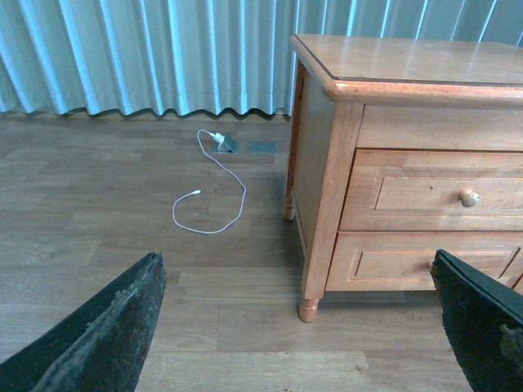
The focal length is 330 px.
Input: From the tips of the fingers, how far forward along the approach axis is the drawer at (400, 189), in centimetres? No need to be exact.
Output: 36cm
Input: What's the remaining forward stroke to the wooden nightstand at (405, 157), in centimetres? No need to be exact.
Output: 36cm
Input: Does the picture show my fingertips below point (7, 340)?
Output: no
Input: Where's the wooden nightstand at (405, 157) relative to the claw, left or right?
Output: right
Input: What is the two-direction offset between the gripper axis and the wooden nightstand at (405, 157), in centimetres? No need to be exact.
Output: 20cm right, 11cm down
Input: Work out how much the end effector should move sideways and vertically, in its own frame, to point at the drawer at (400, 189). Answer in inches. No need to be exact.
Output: 8in right, 6in down
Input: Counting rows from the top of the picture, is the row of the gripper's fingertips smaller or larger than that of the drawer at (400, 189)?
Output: larger
